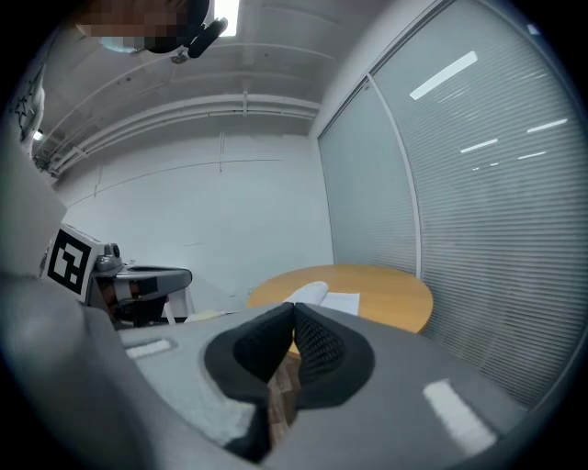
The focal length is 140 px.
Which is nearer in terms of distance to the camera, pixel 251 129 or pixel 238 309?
pixel 238 309

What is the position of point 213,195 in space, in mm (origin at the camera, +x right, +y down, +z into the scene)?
(-1113, -534, 1694)

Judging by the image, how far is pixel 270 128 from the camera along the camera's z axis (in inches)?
78.58

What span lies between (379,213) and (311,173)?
4.502ft

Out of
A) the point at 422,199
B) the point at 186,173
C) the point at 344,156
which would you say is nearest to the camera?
the point at 422,199

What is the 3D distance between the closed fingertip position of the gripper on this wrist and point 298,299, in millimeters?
480

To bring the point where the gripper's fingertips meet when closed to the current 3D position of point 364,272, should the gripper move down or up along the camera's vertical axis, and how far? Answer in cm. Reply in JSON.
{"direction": "down", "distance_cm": 22.0}

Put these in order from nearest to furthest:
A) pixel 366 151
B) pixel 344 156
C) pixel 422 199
pixel 422 199, pixel 366 151, pixel 344 156

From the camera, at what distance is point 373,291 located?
24.16 inches

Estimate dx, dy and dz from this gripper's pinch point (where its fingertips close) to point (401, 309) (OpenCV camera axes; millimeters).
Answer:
(414, 239, 311)

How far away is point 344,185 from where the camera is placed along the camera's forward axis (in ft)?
4.803

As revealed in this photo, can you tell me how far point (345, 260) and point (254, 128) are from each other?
2.437 meters

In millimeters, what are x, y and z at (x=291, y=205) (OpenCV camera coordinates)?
(-52, -418, 1967)

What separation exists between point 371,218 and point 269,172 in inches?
60.45

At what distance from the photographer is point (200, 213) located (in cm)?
163.6

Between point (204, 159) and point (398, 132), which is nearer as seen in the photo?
point (398, 132)

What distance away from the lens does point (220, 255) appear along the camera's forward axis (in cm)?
168.2

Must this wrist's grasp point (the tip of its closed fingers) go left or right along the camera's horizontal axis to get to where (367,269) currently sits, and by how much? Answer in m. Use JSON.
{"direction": "right", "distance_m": 0.549}

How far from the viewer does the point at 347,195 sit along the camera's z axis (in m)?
1.435

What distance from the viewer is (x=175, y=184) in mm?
1532

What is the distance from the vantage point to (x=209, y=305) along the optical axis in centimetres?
160.2

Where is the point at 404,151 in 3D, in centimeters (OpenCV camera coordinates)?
(76.3, -58.1, 73.1)

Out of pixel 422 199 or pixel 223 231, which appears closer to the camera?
pixel 422 199

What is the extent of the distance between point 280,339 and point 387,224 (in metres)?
1.187

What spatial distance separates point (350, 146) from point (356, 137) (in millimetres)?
117

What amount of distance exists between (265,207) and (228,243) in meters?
0.701

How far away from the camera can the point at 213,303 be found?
162.0cm
